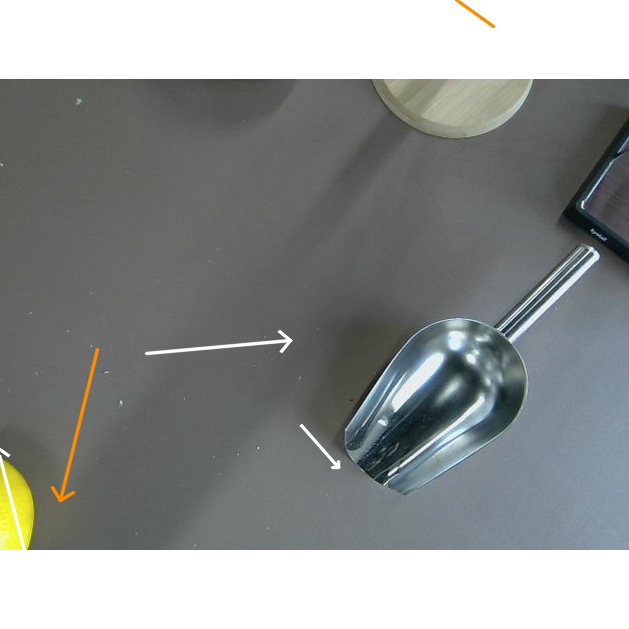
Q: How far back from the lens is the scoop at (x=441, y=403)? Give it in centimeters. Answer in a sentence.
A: I'd say 36 centimeters.
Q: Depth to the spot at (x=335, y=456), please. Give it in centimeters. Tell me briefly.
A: Somewhere near 37 centimeters.
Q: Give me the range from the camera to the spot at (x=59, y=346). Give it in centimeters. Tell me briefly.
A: Depth: 37 centimeters.
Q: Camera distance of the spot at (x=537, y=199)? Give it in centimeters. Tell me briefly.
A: 41 centimeters or so.
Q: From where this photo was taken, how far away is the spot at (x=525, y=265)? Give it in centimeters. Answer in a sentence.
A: Its depth is about 40 centimeters.
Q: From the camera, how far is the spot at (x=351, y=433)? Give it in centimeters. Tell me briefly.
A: Looks like 36 centimeters.
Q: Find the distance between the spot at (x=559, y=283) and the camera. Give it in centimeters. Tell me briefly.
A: About 34 centimeters.
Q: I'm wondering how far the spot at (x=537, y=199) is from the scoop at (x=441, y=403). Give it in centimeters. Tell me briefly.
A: Straight line: 20 centimeters.
